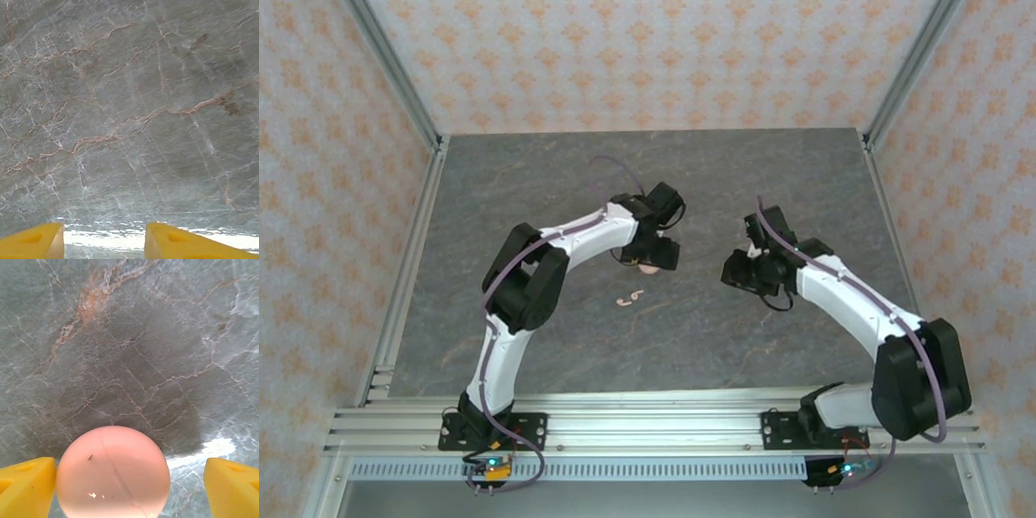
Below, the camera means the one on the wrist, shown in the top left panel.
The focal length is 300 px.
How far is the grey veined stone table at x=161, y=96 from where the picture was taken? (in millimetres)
164

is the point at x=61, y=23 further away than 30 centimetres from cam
Nope

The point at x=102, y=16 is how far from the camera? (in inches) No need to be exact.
7

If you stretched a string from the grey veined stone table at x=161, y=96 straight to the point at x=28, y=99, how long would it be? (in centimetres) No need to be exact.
9

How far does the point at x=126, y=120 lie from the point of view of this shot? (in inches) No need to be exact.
7

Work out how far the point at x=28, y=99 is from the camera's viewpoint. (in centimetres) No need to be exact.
19

